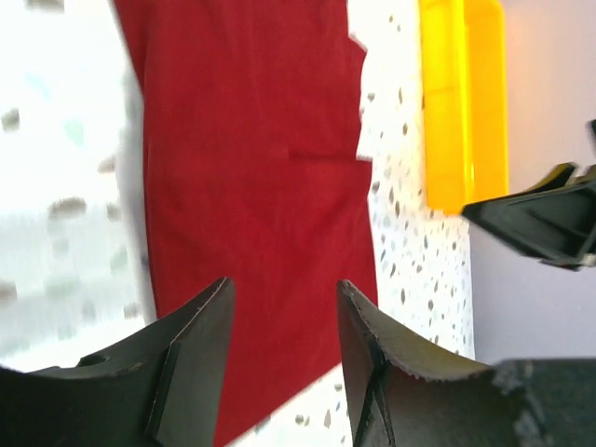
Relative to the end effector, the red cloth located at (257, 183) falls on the left.
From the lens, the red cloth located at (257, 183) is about twenty-nine centimetres away.
